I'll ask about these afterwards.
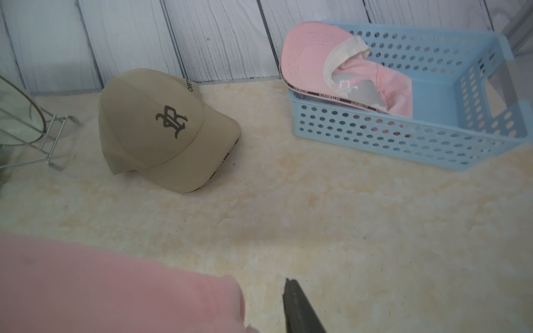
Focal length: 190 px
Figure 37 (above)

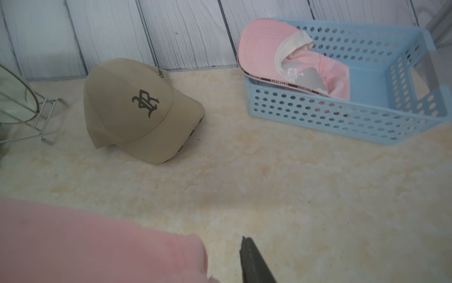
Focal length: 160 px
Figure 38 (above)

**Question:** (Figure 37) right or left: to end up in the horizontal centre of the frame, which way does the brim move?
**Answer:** Right

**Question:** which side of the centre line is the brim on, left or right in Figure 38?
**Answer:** Left

